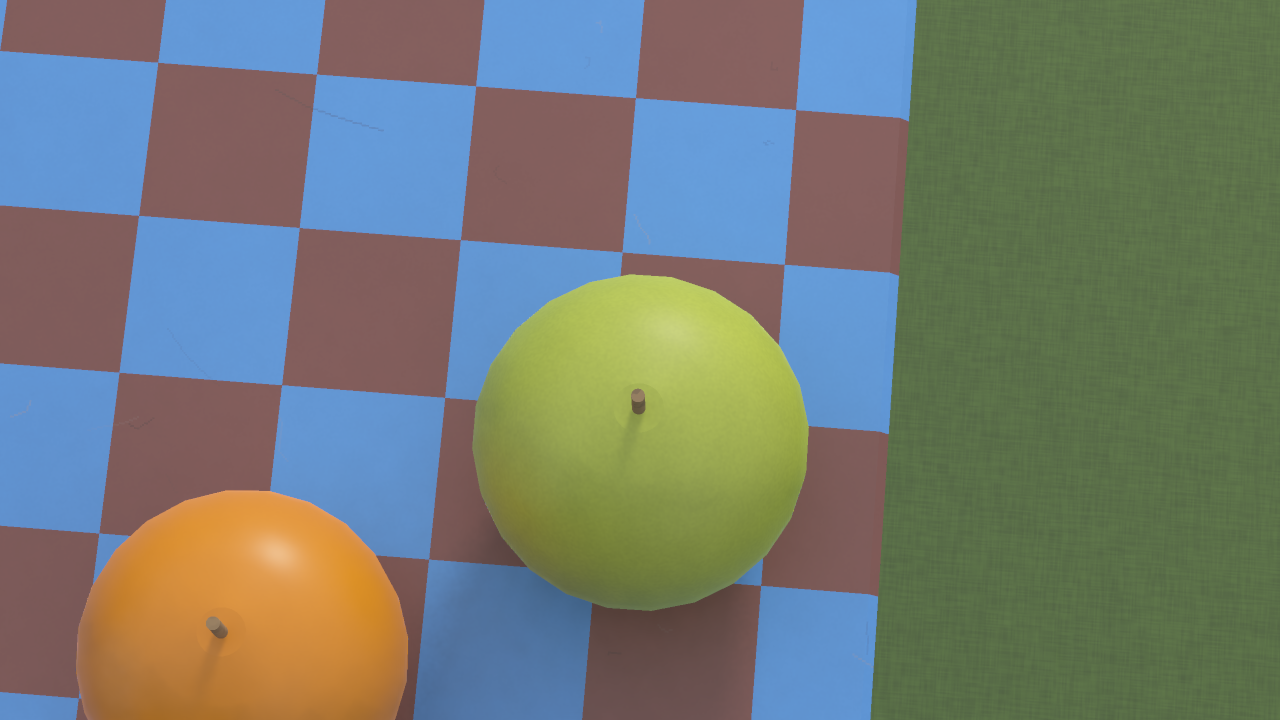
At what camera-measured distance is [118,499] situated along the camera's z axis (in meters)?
0.62

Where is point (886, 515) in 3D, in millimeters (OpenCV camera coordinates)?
(120, 76, 1504)

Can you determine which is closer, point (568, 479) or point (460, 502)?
point (568, 479)

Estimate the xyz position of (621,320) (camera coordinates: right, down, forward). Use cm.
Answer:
(-0.3, -0.7, 57.1)

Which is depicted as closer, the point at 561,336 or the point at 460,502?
the point at 561,336

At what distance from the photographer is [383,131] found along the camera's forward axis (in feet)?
2.09

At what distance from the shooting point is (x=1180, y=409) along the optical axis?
4.970 ft

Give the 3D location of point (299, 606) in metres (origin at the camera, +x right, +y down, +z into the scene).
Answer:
(-0.062, 0.045, 0.560)

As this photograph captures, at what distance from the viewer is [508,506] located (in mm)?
575

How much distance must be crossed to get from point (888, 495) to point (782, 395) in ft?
3.07

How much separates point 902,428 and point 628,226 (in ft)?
2.93

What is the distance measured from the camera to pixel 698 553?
569mm

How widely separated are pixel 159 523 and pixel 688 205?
0.13 m

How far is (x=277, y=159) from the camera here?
0.64 meters

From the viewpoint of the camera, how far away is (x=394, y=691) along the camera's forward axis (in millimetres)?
576

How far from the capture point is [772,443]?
0.57 meters

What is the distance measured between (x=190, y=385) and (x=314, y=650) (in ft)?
0.29

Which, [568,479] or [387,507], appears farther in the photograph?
[387,507]

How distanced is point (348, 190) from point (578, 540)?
0.354 ft

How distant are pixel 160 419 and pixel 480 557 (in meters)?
0.07

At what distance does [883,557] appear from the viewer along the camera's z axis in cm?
149.9
